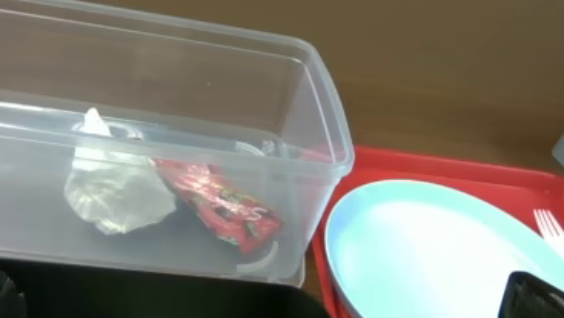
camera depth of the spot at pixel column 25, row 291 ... 0.25 m
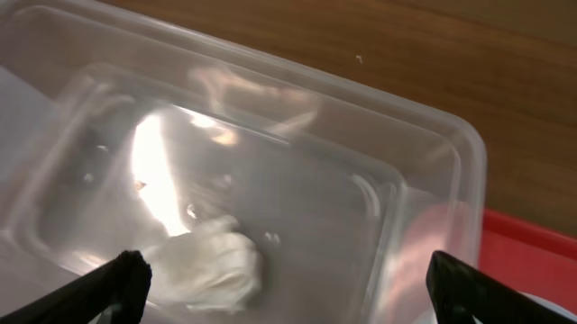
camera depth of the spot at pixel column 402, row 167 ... 0.24 m
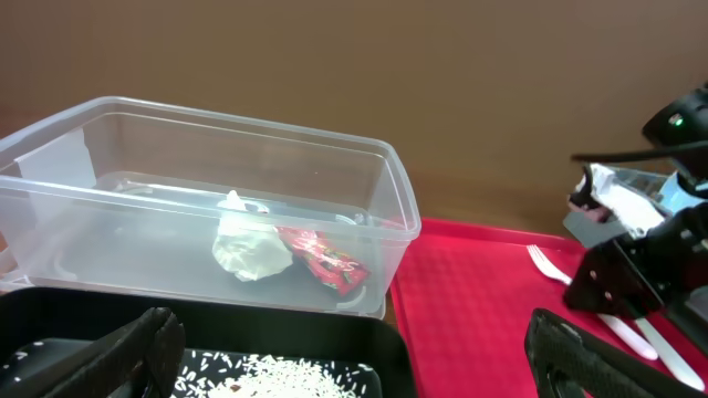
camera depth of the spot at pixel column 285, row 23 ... 0.51 m
